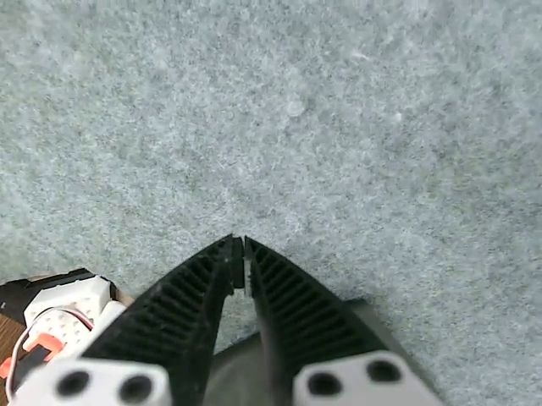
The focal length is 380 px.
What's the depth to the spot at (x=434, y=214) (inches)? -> 8.1 inches
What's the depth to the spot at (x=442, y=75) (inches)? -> 6.7 inches
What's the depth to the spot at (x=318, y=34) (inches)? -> 6.6 inches
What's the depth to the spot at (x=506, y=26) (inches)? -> 6.3 inches
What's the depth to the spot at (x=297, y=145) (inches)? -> 7.6 inches
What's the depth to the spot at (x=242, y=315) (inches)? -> 10.1 inches
